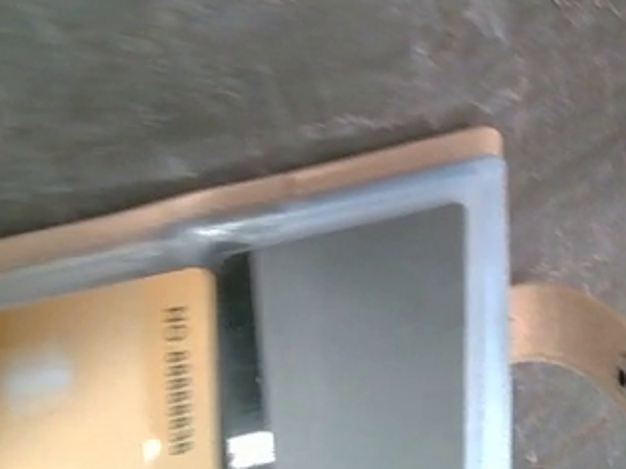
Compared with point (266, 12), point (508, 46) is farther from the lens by 1.6 inches.
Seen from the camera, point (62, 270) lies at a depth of 4.6 inches.
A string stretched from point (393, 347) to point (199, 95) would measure 2.5 inches.
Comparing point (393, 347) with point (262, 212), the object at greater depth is point (393, 347).
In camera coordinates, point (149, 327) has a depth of 4.7 inches.
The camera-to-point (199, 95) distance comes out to 5.0 inches.
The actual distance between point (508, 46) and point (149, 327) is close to 4.1 inches.
